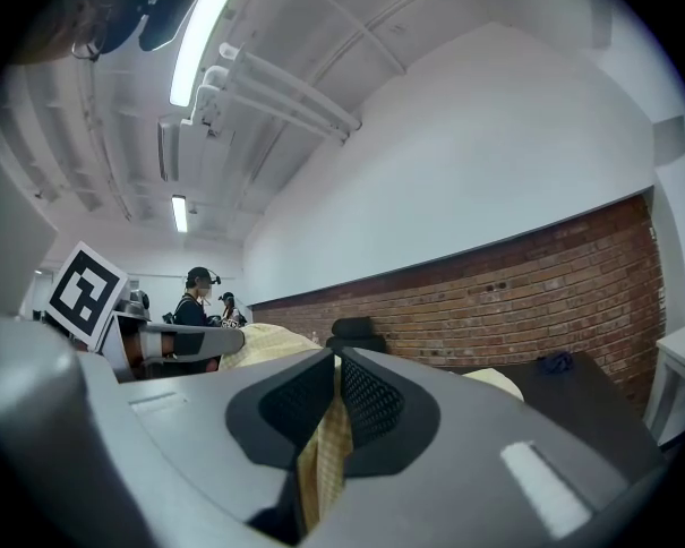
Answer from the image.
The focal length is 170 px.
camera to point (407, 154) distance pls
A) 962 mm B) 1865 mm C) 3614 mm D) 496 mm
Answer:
A
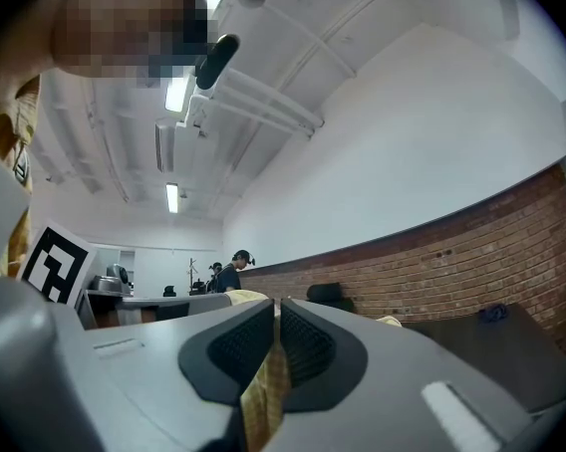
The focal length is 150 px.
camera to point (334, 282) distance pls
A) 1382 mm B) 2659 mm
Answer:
A
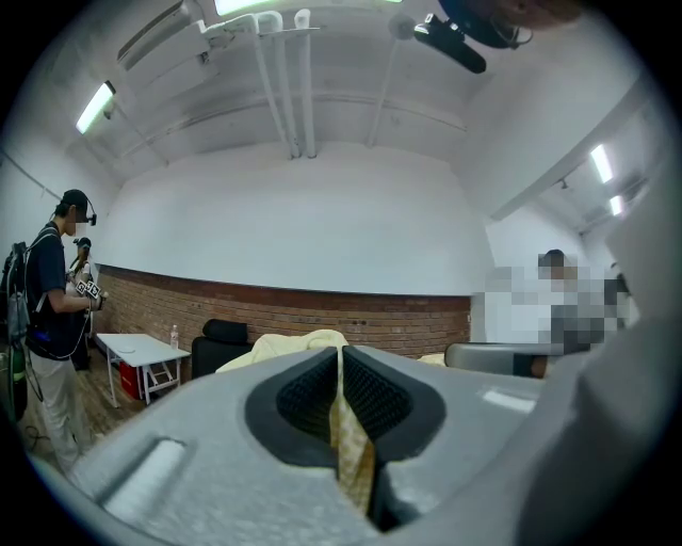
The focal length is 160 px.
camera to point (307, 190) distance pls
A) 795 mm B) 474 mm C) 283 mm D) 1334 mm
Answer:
D
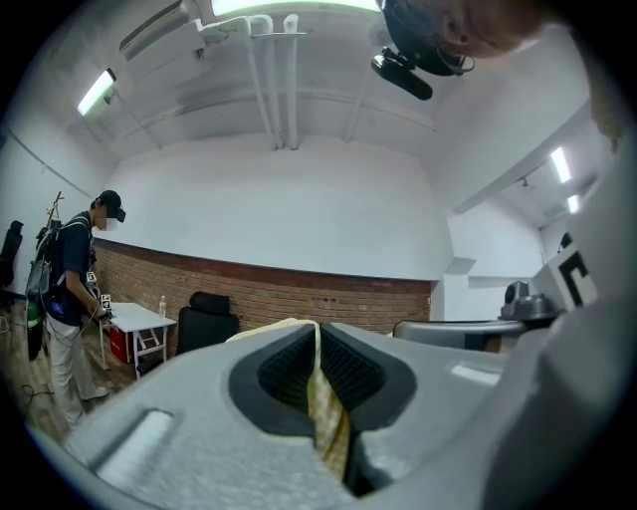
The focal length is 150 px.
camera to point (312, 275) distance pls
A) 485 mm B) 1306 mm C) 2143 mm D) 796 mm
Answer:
B
